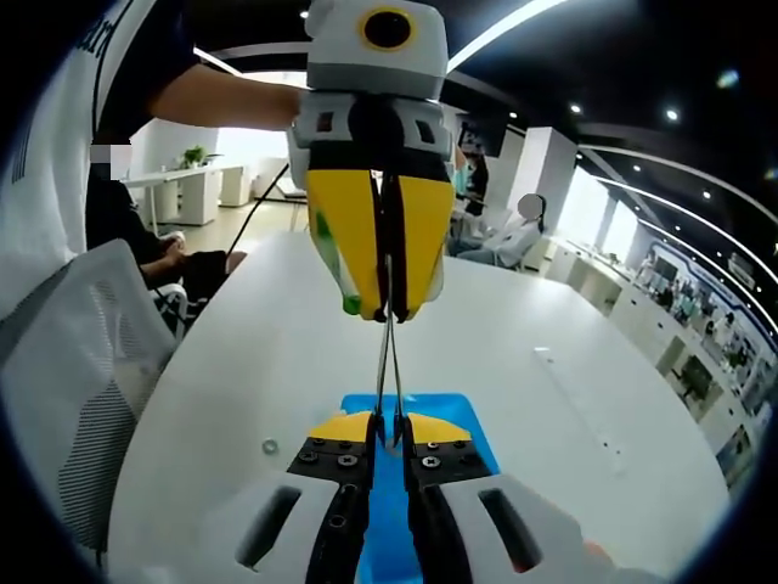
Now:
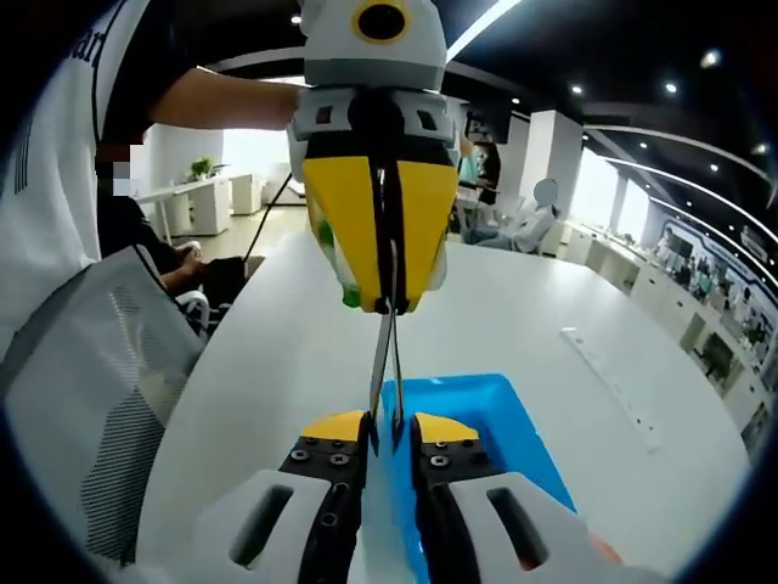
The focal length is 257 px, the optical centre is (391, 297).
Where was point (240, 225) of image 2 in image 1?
[226, 217]
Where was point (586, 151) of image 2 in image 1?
[578, 170]
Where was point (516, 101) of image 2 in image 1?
[513, 115]
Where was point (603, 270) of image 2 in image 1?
[584, 288]
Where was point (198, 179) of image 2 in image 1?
[190, 167]
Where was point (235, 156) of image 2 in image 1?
[229, 147]
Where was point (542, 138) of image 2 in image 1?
[536, 153]
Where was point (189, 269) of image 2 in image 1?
[171, 260]
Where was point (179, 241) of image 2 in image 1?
[164, 229]
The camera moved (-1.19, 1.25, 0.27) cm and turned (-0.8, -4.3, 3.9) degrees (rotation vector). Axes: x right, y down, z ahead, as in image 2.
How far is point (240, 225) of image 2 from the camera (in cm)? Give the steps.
Same point in image 1: (226, 217)
Lens distortion: too large to triangulate
Depth by eye ~ 304.7 cm
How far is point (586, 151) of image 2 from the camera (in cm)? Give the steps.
Same point in image 1: (578, 170)
Lens distortion: too large to triangulate
Depth by eye ~ 294.3 cm
